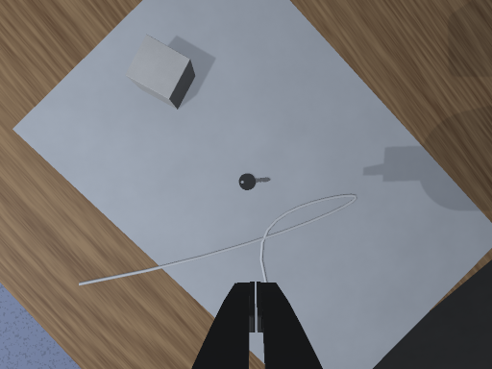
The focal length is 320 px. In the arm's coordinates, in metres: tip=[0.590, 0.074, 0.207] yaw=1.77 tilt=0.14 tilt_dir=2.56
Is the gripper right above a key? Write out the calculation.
Key: pixel (250, 181)
Where the gripper would land: (233, 205)
Gap right in the picture ~ 0.023 m
Gap up in the picture ~ 0.031 m
Picture right, in the arm's axes = (cos(yaw), sin(yaw)) = (cos(1.77), sin(1.77)) = (-0.198, 0.980)
Picture up, in the arm's axes = (-sin(yaw), cos(yaw)) = (-0.980, -0.198)
Move = gap right * picture right + gap up * picture up = 0.023 * (-0.198, 0.980) + 0.031 * (-0.980, -0.198) = (-0.035, 0.016) m
New position = tip + move = (0.590, 0.074) + (-0.035, 0.016) = (0.555, 0.090) m
Length of the move = sqrt((-0.035)**2 + 0.016**2) = 0.038 m
Lined up (within 0.02 m)? 0.038 >= 0.02, so no
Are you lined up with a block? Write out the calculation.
Block: pixel (161, 71)
Where the gripper would land: (233, 205)
Gap right in the picture ~ -0.074 m
Gap up in the picture ~ 0.152 m
Picture right, in the arm's axes = (cos(yaw), sin(yaw)) = (cos(1.77), sin(1.77)) = (-0.198, 0.980)
Picture up, in the arm's axes = (-sin(yaw), cos(yaw)) = (-0.980, -0.198)
Move = gap right * picture right + gap up * picture up = -0.074 * (-0.198, 0.980) + 0.152 * (-0.980, -0.198) = (-0.134, -0.103) m
New position = tip + move = (0.590, 0.074) + (-0.134, -0.103) = (0.456, -0.029) m
Length of the move = sqrt((-0.134)**2 + (-0.103)**2) = 0.169 m
Lined up (within 0.02 m)? 0.169 >= 0.02, so no
